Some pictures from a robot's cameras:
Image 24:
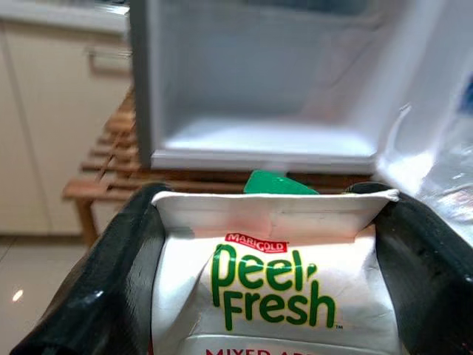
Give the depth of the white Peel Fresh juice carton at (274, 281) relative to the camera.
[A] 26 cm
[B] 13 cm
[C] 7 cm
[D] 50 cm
C
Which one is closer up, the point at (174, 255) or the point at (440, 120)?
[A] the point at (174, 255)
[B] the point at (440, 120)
A
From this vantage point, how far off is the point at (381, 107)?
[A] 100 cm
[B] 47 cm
B
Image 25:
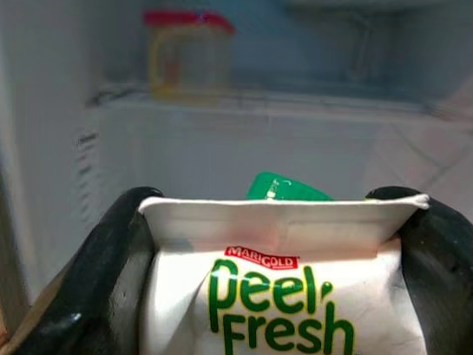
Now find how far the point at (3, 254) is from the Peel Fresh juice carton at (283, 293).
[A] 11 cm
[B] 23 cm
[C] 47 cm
B
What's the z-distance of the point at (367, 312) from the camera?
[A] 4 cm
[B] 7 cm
B
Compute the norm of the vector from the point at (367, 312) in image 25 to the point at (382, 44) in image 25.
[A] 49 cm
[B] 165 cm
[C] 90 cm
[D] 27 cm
A
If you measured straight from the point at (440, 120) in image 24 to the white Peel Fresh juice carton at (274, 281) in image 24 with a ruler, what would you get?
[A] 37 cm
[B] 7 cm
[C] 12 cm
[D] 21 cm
A
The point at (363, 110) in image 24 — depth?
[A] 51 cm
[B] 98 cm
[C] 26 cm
A
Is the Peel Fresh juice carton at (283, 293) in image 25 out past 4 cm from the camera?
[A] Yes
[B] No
A
